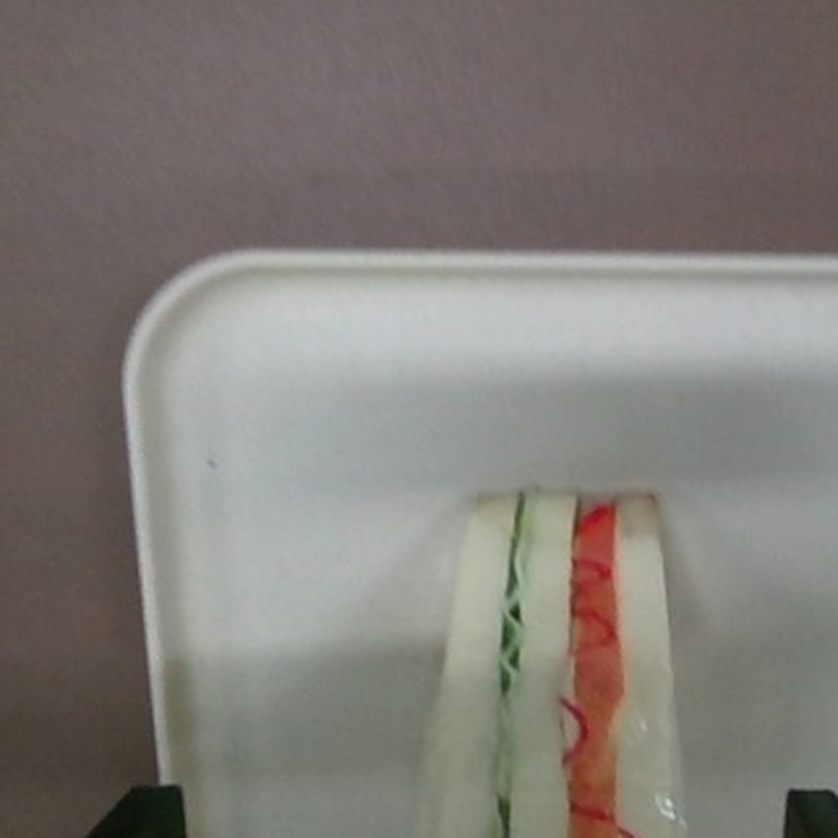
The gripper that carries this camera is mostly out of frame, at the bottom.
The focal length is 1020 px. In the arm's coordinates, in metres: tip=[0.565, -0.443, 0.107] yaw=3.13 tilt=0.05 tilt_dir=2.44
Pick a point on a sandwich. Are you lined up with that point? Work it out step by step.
Sandwich: pixel (549, 753)
Where the gripper would land: (500, 660)
Error right in the picture ≈ 0.010 m
Error up in the picture ≈ -0.014 m
Picture right, in the arm's axes = (cos(yaw), sin(yaw)) = (cos(3.13), sin(3.13)) = (-1.000, 0.012)
Picture up, in the arm's axes = (-sin(yaw), cos(yaw)) = (-0.012, -1.000)
Move = error right × picture right + error up × picture up = 0.010 × (-1.000, 0.012) + (-0.014) × (-0.012, -1.000) = (-0.010, 0.014) m
New position = tip + move = (0.565, -0.443) + (-0.010, 0.014) = (0.555, -0.429) m
Length of the move = √((-0.010)² + 0.014²) = 0.017 m
Lined up (within 0.02 m)? 0.017 < 0.02, so yes
